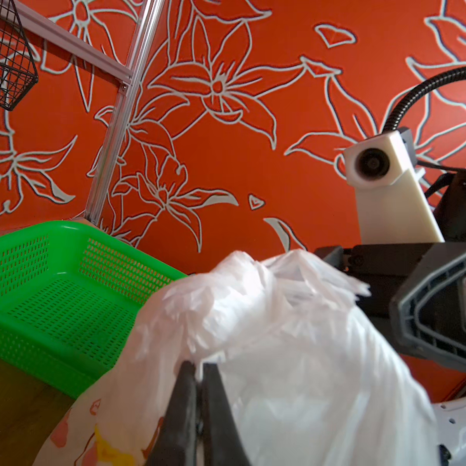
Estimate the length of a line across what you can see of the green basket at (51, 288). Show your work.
Physical size ~ 24.8 cm
Edge pixels: (12, 364), (88, 225)
Size in the image = sqrt((88 - 12)**2 + (364 - 225)**2) = 158 px
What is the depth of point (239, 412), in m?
0.089
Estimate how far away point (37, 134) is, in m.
0.556
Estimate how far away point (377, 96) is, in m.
0.534
